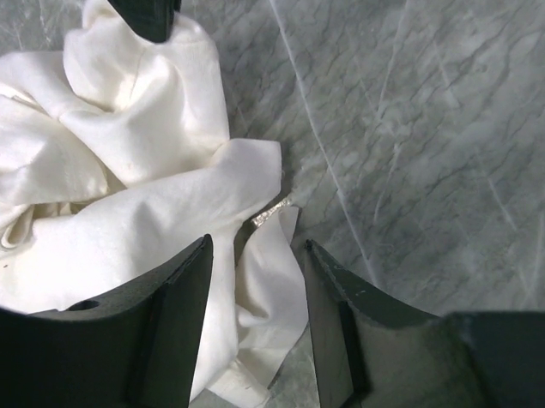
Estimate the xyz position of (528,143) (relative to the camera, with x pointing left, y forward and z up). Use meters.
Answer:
(-0.131, 0.172, 0.031)

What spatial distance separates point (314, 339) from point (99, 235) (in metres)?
0.106

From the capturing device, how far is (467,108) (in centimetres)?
17.8

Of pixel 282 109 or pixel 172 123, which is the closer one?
pixel 172 123

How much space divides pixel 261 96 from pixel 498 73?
0.421ft

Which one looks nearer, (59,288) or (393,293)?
(59,288)

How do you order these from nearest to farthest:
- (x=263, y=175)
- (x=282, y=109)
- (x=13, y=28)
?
(x=263, y=175) < (x=282, y=109) < (x=13, y=28)

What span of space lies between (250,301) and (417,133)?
13.0 cm

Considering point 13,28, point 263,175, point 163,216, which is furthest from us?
point 13,28

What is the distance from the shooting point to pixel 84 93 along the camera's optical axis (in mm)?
165

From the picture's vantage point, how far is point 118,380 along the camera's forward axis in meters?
0.063

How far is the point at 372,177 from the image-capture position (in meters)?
0.191

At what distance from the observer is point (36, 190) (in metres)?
0.155

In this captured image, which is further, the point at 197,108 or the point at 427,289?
the point at 427,289

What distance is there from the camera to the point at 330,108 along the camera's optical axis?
0.195 meters

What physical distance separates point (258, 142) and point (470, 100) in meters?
0.115

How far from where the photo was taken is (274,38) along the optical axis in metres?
0.202

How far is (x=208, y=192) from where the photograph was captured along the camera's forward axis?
16.5 cm

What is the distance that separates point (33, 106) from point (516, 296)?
282 millimetres

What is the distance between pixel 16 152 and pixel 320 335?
0.581 feet

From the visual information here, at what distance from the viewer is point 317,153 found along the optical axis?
0.649 feet

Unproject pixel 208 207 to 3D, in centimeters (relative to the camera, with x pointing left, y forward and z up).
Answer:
(3.2, 16.7, -0.2)

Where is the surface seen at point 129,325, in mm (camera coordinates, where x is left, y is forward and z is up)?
(28, 64, -23)
